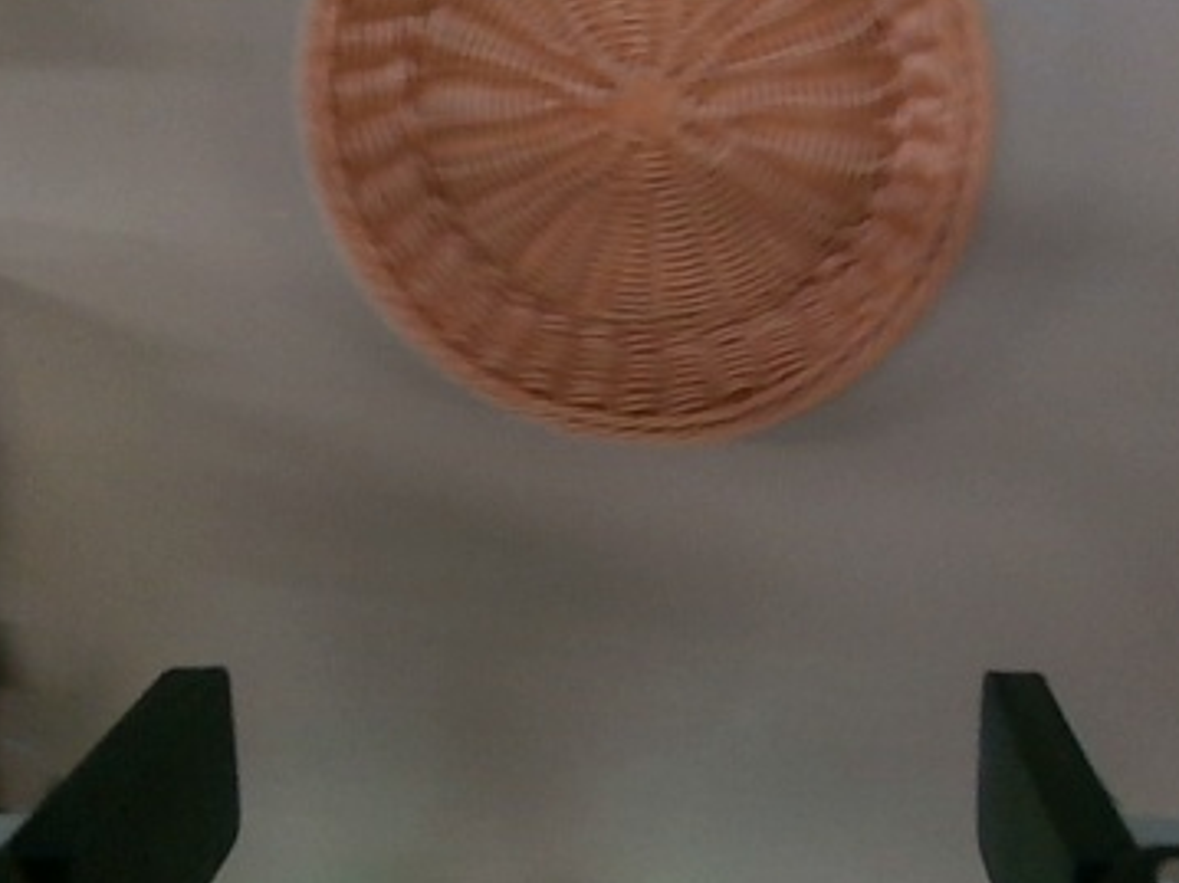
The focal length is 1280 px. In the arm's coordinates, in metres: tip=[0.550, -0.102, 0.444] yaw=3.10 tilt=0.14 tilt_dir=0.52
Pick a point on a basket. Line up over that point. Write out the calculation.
Basket: at (648, 54)
Going straight down, the gripper lands at: (789, 173)
Error right in the picture: about -0.063 m
Error up in the picture: about 0.053 m
Picture right, in the arm's axes = (cos(yaw), sin(yaw)) = (cos(3.10), sin(3.10)) = (-0.999, 0.042)
Picture up, in the arm's axes = (-sin(yaw), cos(yaw)) = (-0.042, -0.999)
Move = error right * picture right + error up * picture up = -0.063 * (-0.999, 0.042) + 0.053 * (-0.042, -0.999) = (0.061, -0.056) m
Target = tip + move = (0.550, -0.102) + (0.061, -0.056) = (0.611, -0.158) m
Distance to move = sqrt(0.061^2 + (-0.056)^2) = 0.083 m
Lined up before moving (within 0.02 m)? 0.083 >= 0.02, so no
